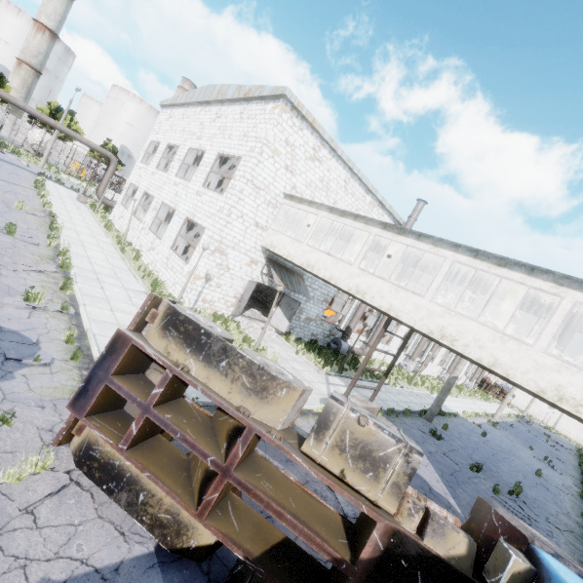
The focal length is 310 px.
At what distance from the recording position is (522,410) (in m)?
68.1

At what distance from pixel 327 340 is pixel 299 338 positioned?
10.8 feet

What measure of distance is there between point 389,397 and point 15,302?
61.0 ft

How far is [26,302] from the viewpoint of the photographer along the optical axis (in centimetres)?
871

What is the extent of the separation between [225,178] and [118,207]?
35.9 feet

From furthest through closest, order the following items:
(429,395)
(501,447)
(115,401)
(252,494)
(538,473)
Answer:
(429,395) > (501,447) > (538,473) > (115,401) > (252,494)

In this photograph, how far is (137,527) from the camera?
15.0 feet

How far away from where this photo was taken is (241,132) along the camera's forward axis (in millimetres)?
16504

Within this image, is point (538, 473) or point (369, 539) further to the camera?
point (538, 473)

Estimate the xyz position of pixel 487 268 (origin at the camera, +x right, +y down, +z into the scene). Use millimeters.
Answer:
(5873, -690, 9218)

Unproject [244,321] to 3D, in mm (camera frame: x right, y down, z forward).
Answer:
(-2627, 1652, 17495)

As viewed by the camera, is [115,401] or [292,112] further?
[292,112]

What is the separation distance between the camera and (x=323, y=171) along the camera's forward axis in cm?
1754

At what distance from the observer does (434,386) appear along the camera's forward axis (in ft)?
99.8

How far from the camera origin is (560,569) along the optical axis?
302cm

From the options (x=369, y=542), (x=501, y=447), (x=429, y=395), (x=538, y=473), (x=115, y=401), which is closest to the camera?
(x=369, y=542)

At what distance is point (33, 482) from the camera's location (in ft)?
14.6

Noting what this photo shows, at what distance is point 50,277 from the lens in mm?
10962

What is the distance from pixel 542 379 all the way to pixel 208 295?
45.2ft

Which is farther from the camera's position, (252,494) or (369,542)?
(252,494)

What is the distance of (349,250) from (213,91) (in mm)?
13518

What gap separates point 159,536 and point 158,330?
113 inches

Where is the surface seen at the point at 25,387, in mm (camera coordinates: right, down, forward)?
(-4993, 1803, 5951)
